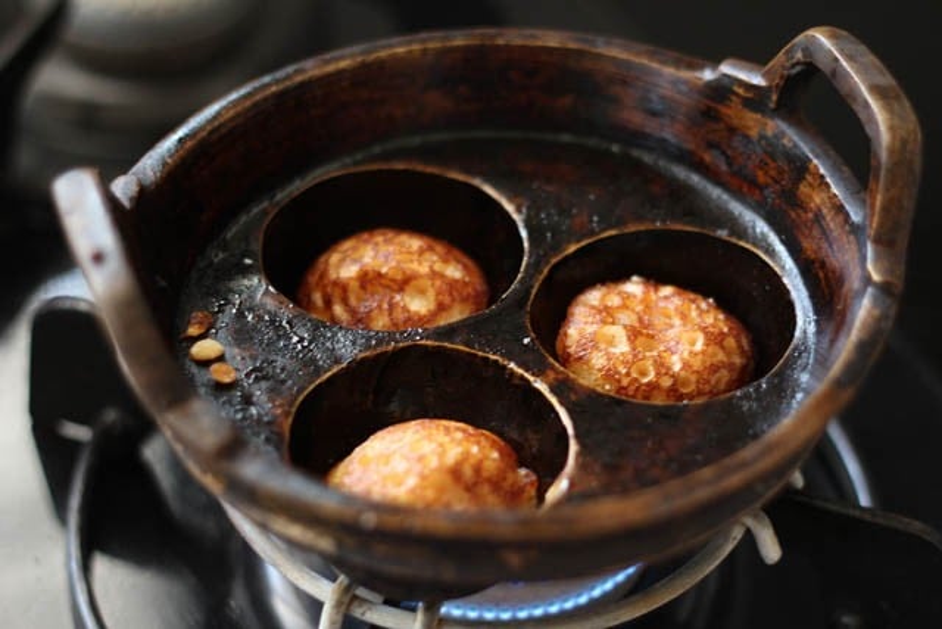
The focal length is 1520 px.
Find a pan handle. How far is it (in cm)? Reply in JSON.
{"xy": [876, 124], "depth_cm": 29.9}
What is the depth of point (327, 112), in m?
0.36
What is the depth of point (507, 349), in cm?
32.7
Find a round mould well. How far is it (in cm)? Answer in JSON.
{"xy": [429, 396], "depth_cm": 33.7}
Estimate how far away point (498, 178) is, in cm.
37.0
